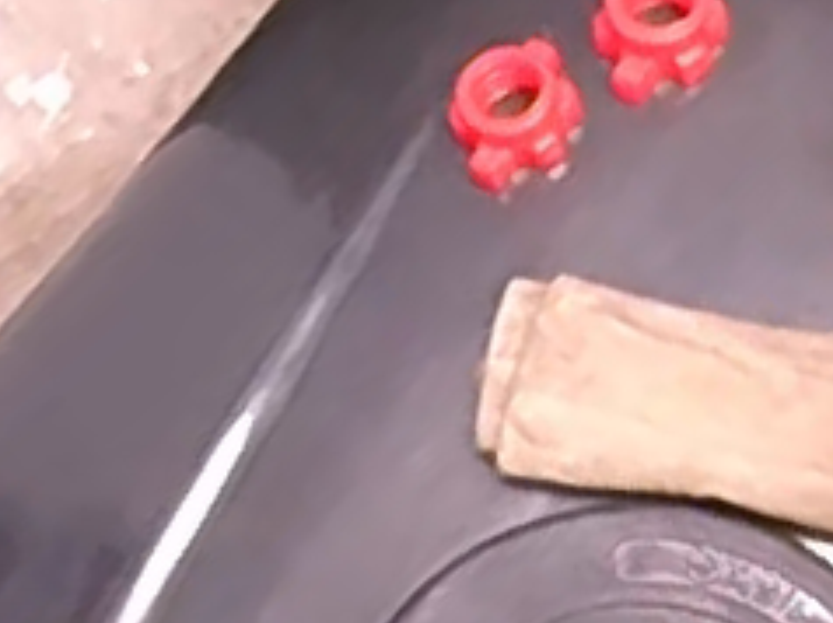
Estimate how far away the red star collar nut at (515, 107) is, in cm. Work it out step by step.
Opposite edges: (493, 45), (540, 179)
Real size ≈ 4.6 cm
Size in pixels = sqrt((540 - 493)^2 + (179 - 45)^2) = 142 px
Focal length ≈ 1950 px
Distance from the camera = focal length * real size / size in pixels = 1950 * 4.6 / 142 = 63.2 cm
